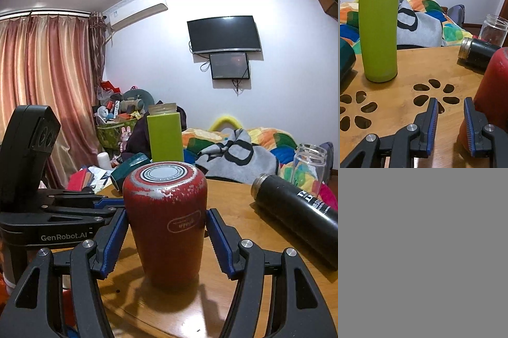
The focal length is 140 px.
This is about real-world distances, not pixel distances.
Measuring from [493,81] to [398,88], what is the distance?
0.567 feet

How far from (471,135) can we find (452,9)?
1.93 metres

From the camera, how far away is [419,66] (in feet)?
0.93

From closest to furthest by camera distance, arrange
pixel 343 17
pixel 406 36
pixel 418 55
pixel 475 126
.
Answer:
pixel 475 126
pixel 418 55
pixel 406 36
pixel 343 17

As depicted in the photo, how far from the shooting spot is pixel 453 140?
16.9 cm

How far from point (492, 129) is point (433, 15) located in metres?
0.83

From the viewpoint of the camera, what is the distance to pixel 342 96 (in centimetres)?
20.4

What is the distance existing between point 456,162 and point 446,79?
6.14 inches

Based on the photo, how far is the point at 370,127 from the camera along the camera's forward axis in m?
0.17

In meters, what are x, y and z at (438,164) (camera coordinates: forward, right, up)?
(0.144, 0.012, -0.097)

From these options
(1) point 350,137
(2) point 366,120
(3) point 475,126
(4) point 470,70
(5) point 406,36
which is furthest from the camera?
(5) point 406,36

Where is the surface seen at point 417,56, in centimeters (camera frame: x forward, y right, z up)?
(31.0, -1.6, 6.2)

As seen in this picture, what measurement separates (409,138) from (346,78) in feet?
0.70

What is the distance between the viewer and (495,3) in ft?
6.21

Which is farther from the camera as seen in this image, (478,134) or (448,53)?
(448,53)

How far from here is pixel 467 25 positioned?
82.72 inches

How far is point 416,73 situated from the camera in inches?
10.45

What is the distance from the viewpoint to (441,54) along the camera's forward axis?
0.33 metres

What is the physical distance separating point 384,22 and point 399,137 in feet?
0.51

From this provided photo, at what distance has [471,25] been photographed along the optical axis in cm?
213.4

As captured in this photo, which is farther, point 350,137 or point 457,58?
point 457,58

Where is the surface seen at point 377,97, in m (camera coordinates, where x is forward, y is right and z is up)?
(0.212, -0.075, -0.023)
